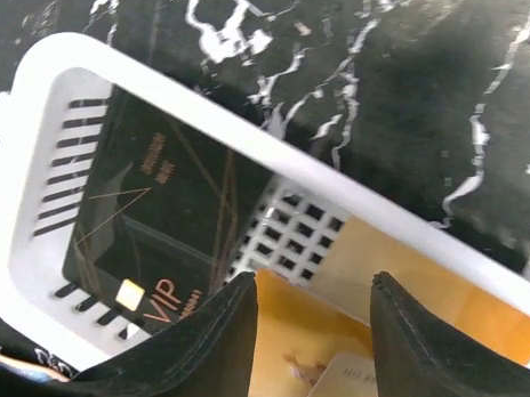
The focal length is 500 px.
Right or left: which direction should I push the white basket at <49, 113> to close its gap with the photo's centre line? right
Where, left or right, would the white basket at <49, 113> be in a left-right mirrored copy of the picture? right
